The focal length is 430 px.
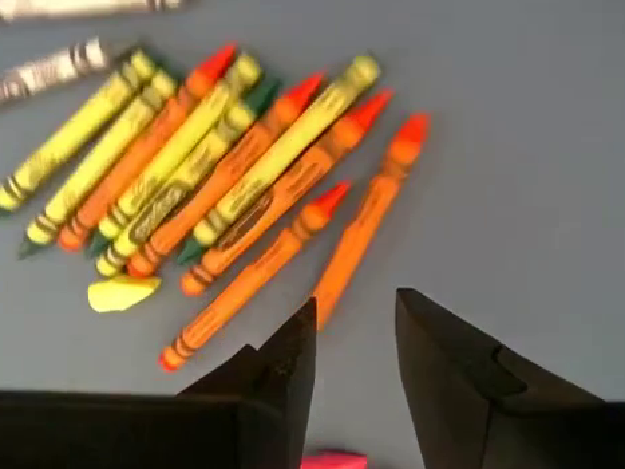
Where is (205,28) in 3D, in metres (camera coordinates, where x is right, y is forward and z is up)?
(-0.034, 0.138, 0.066)

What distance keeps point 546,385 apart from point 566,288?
0.08 meters

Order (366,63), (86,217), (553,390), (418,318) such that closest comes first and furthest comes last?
(553,390)
(418,318)
(366,63)
(86,217)

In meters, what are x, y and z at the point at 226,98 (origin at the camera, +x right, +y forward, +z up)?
(-0.027, 0.134, 0.042)

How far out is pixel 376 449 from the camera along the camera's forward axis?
0.488 ft

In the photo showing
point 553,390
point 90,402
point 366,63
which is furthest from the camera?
point 366,63

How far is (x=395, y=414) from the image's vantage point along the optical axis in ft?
0.48

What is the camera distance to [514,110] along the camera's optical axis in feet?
0.42

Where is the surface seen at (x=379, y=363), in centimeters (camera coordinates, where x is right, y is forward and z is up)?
(2.2, 14.4, -4.3)

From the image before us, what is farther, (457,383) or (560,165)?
(560,165)

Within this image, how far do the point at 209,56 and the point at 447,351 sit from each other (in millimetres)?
116

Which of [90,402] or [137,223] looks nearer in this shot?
[90,402]

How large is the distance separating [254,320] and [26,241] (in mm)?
89

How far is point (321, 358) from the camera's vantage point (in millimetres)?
148

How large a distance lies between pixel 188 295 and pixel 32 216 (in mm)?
67

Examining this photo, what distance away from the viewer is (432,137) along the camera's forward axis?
13.2 cm

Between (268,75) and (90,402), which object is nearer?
(90,402)

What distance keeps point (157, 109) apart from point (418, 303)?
0.10 m

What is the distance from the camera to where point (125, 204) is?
145mm

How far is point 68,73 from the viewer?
5.64 inches

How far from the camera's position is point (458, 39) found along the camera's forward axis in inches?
4.99

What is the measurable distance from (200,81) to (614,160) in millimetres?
125

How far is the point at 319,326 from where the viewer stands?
14.2 cm
